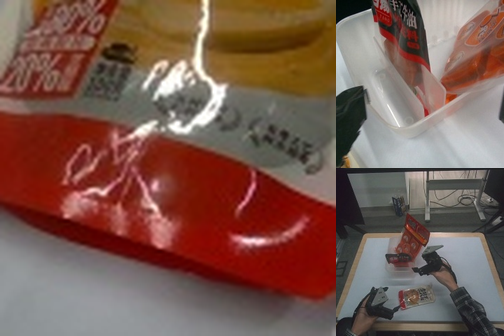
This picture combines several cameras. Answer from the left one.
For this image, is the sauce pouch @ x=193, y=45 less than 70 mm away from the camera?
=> No.
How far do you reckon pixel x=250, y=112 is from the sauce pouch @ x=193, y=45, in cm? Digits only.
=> 2.0
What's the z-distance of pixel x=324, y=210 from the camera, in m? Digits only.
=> 0.149
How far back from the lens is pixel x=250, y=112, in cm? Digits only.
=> 15.2
